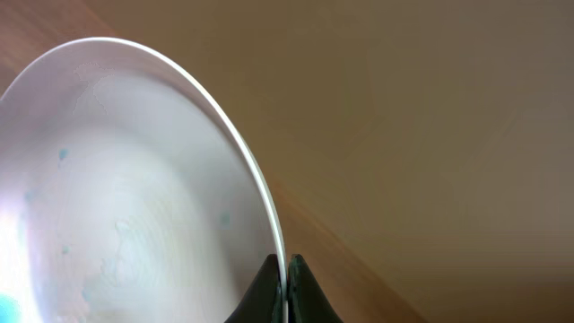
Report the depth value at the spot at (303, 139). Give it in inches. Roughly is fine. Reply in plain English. I'd estimate 22 inches.
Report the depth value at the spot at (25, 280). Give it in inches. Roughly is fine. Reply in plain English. I'd estimate 5 inches.
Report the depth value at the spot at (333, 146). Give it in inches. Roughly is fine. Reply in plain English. I'd estimate 21 inches.
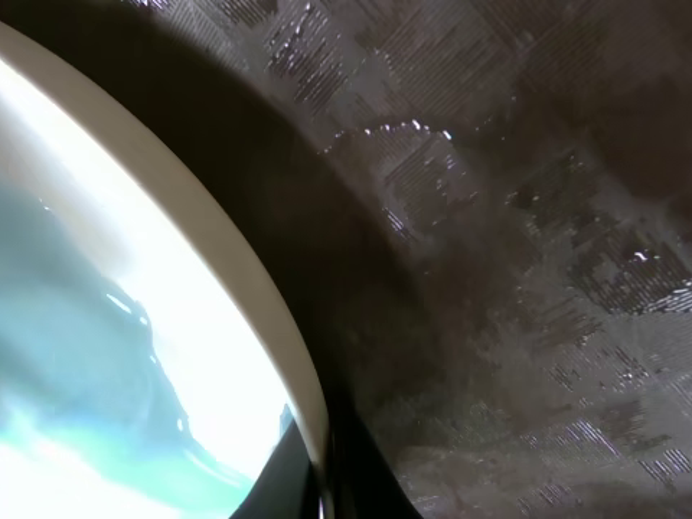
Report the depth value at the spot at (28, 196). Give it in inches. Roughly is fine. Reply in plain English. I'd estimate 3 inches.
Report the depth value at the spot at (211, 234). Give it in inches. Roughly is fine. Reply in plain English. I'd estimate 3 inches.
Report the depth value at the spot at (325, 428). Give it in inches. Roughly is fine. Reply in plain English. I'd estimate 3 inches.
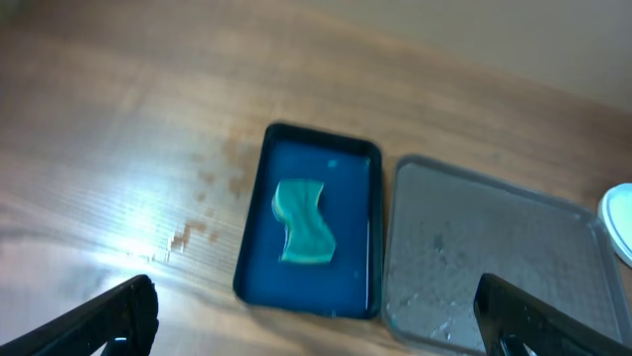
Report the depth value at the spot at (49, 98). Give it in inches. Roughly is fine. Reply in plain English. I'd estimate 19 inches.
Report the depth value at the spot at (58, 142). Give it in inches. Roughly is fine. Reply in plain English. I'd estimate 18 inches.
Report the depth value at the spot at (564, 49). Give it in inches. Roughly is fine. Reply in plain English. I'd estimate 26 inches.
